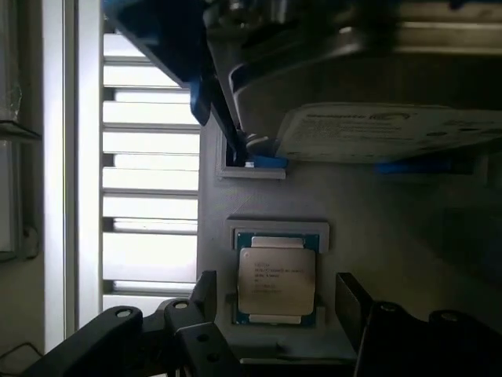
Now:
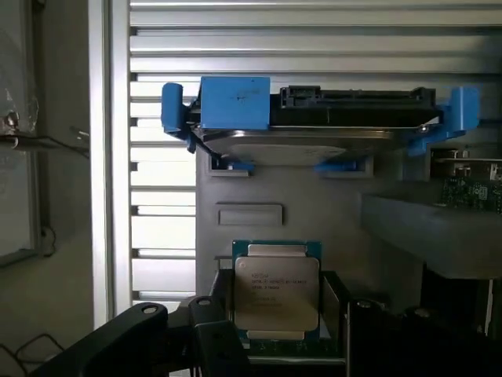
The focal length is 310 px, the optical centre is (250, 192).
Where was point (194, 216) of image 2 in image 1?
[195, 234]
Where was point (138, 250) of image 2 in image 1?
[112, 281]
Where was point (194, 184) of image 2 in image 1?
[195, 188]
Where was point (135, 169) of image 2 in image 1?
[110, 163]
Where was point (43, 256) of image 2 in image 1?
[25, 258]
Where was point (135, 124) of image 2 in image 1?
[110, 98]
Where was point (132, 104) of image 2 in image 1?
[106, 68]
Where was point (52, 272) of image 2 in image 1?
[36, 276]
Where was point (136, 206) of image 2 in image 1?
[111, 218]
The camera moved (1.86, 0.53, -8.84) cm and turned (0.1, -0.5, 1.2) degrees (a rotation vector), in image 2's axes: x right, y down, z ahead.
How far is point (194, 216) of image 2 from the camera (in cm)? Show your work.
In image 1: (195, 234)
Lens distortion: small
With the camera's turn undone = (195, 234) rotated by (-0.1, 0.5, -1.2) degrees = (199, 236)
Shift in y = 236 − 216 = 20 px
Pixels from centre = 236 − 192 = 44 px
Depth = (focal length × move down − pixels from centre × move ahead) / shift = (310 × 0.53 − 44 × (-8.84)) / 20 = (164.3 − (-388.96)) / 20 = 553.26 / 20 = 27.7 cm
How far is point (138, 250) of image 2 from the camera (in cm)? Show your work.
In image 1: (112, 281)
Lens distortion: small
With the camera's turn undone = (112, 281) rotated by (-0.1, 0.5, -1.2) degrees = (117, 284)
Shift in y = 284 − 250 = 34 px
Pixels from centre = 284 − 192 = 92 px
Depth = (focal length × move down − pixels from centre × move ahead) / shift = (310 × 0.53 − 92 × (-8.84)) / 34 = (164.3 − (-813.28)) / 34 = 977.58 / 34 = 28.8 cm
